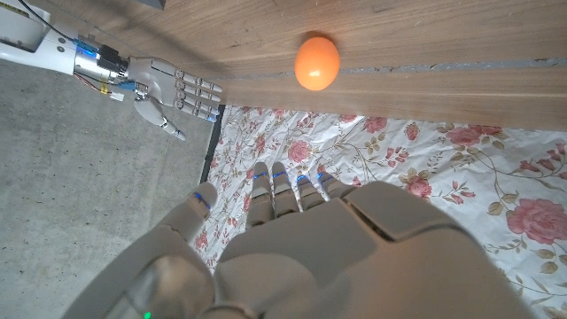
Camera distance of the orange at (317,60)? Give it in metres. Round it. Return JSON.
=> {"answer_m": 0.31}
What gripper opening do I need for the orange at (317,60)? Give it in metres. Round it. Return JSON.
=> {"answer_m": 0.07}
